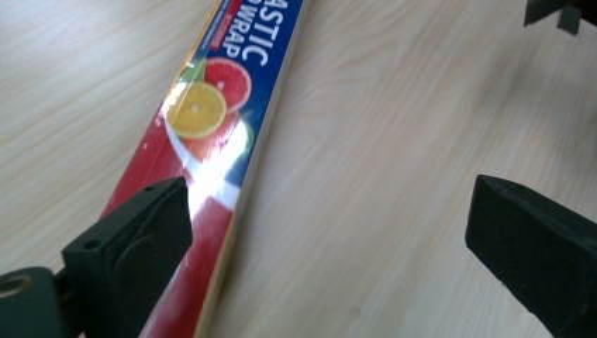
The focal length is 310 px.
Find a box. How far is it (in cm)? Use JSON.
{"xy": [202, 141], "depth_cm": 13.8}
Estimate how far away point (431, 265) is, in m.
0.18
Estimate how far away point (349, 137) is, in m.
0.21
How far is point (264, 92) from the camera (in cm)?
15.5
